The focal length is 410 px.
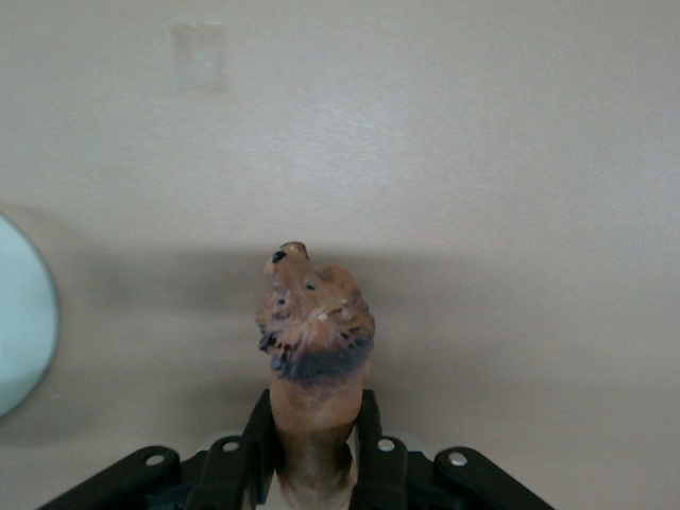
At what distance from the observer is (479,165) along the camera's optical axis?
19.1 cm

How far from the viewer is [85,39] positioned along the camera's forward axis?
0.176m

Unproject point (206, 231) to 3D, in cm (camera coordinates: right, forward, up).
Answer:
(-6.3, 18.9, 1.3)

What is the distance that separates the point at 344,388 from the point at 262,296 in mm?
92

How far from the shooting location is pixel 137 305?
0.627 feet

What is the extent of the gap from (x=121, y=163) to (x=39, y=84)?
47 mm

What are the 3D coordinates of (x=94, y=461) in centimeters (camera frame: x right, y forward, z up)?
(-12.2, 20.0, -9.9)

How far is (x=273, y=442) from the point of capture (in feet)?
0.461

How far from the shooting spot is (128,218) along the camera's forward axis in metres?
0.186

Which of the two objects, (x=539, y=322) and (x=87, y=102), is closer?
(x=87, y=102)

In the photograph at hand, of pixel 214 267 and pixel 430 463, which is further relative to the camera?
pixel 214 267

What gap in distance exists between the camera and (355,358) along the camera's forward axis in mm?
106

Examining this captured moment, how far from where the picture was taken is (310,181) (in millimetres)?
188

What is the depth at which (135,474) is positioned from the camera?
0.103 meters

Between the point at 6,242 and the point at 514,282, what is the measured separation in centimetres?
22.9

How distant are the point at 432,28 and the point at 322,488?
7.44 inches

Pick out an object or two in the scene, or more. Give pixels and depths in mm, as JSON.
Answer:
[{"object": "lion statue", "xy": [313, 340], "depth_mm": 100}]
